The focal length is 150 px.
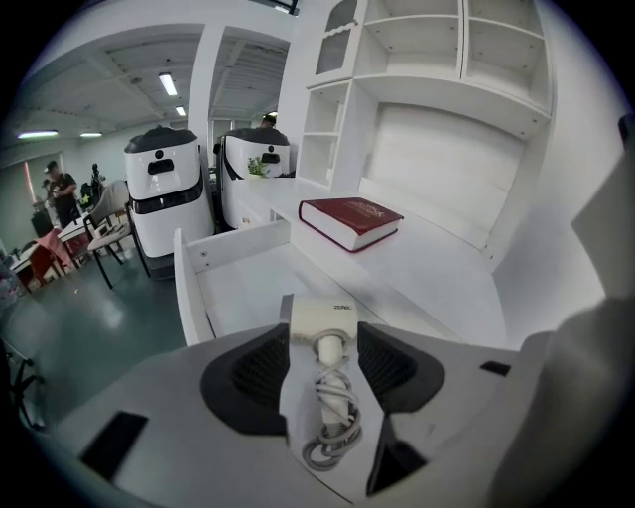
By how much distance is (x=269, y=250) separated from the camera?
1.407 feet

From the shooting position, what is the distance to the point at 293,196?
1.591ft

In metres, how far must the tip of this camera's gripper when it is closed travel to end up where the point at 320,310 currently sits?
0.10

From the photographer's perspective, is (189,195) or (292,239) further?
(189,195)

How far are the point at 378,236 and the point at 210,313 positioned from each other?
37.2 cm

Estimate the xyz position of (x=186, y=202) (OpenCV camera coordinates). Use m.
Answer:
(-0.902, -0.333, 0.782)

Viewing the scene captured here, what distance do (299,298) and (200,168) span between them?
4.169 ft

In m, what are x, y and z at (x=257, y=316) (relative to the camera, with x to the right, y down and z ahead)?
(-0.121, 0.123, 0.264)

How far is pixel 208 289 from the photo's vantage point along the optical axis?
28.7 centimetres

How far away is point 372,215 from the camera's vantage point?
0.31 metres

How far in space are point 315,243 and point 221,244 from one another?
235mm

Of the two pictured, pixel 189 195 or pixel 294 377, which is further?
pixel 189 195

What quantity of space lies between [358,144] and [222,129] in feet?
18.60

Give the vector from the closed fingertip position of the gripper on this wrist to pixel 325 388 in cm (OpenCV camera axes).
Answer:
(-0.1, 10.5, 2.8)

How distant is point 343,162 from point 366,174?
0.870 ft

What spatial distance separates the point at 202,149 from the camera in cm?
106.7

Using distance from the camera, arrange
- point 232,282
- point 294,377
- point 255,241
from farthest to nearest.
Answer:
point 255,241, point 232,282, point 294,377

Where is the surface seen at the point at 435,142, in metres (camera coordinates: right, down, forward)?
(0.522, -0.500, 0.487)

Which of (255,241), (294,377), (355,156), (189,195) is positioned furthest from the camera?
(189,195)

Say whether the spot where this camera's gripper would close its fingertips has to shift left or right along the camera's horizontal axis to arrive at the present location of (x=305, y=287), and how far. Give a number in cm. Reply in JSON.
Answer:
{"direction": "left", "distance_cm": 4.3}

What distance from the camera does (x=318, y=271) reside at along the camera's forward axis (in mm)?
390

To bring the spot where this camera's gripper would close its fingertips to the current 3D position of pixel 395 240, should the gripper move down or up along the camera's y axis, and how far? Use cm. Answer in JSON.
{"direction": "up", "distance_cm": 8.2}

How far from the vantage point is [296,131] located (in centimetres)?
114.8

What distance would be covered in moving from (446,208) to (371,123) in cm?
54.7

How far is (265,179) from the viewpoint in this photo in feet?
2.31

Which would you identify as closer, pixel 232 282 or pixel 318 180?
pixel 232 282

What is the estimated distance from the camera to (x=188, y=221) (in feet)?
2.75
